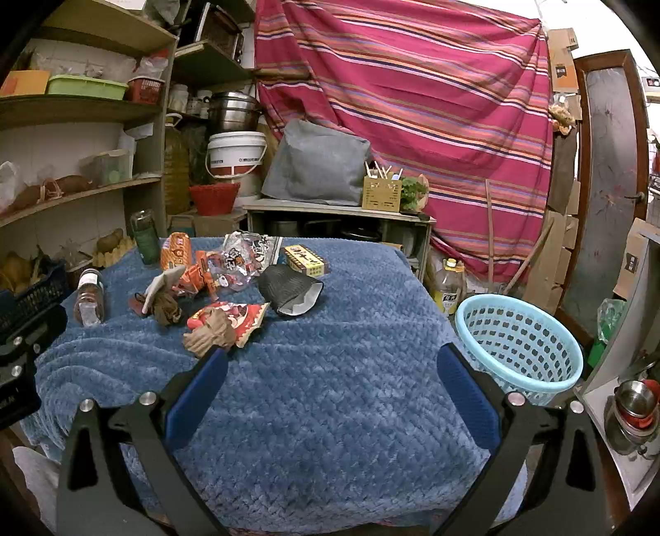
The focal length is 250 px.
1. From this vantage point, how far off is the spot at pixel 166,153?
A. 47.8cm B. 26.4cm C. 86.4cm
C
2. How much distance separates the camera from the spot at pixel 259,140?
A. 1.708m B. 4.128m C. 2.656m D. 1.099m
D
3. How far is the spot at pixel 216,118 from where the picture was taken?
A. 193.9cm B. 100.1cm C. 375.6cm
B
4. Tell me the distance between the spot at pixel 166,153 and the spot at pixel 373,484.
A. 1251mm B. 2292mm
A
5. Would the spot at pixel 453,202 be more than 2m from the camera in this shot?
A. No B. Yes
A
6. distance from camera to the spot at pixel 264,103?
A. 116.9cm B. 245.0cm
A
